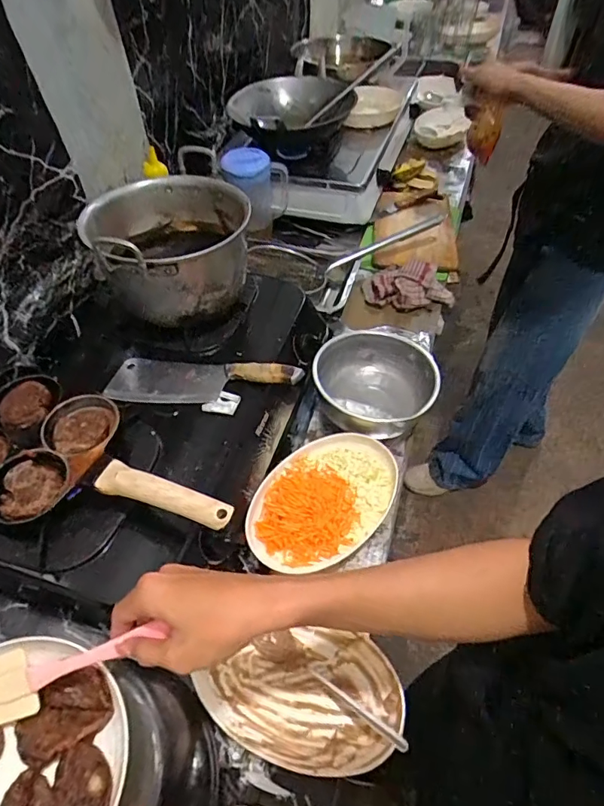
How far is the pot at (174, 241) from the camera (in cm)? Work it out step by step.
Opposite edges: (76, 228), (248, 228)
Real size ≈ 25.7 cm
Size in the image = 248 − 76 = 172 px
Focal length ≈ 480 px
Distance = focal length × real size / size in the image = 480 × 25.7 / 172 = 71.7 cm
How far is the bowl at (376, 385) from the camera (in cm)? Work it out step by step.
Opposite edges: (312, 380), (441, 380)
Real size ≈ 20.8 cm
Size in the image = 441 − 312 = 129 px
Distance = focal length × real size / size in the image = 480 × 20.8 / 129 = 77.4 cm
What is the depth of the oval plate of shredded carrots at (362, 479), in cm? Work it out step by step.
Opposite edges: (250, 504), (393, 504)
Real size ≈ 20.0 cm
Size in the image = 393 − 250 = 143 px
Distance = focal length × real size / size in the image = 480 × 20.0 / 143 = 67.1 cm
